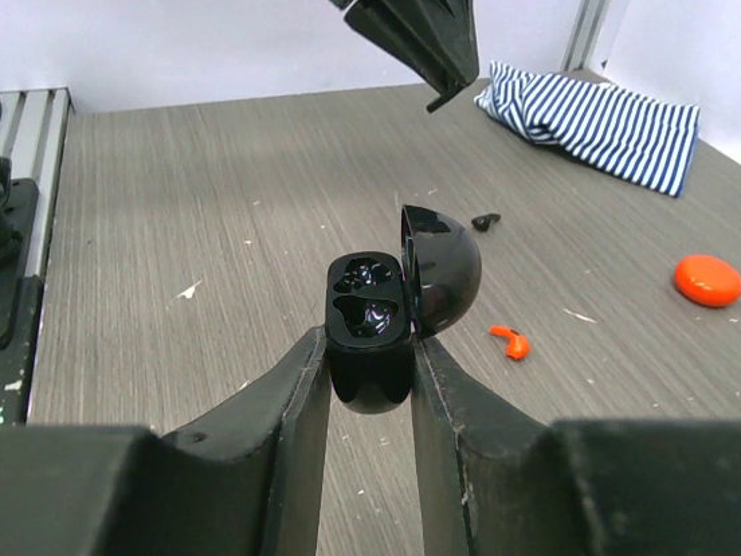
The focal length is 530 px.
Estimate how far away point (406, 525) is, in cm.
27.5
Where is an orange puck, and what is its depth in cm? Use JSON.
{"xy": [709, 281], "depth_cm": 40.6}
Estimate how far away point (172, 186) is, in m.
0.489
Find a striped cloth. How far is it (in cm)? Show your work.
Location: (636, 137)
Edges: (485, 89), (693, 154)
Span in the image = sqrt((693 - 485)**2 + (154 - 89)**2) = 218 px
Real span ~ 24.6 cm
Depth = focal length * real span / span in the image = 530 * 24.6 / 218 = 59.8 cm
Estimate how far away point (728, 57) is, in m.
0.613
